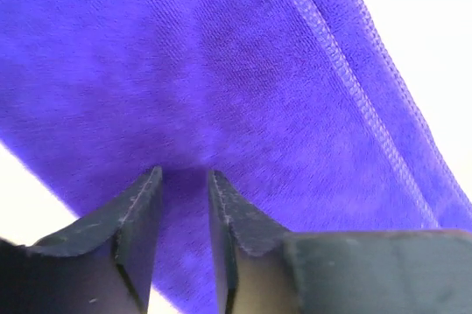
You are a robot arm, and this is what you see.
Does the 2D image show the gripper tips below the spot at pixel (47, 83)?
Yes.
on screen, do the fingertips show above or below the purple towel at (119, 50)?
Below.
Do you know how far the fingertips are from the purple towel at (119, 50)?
5.9 cm.
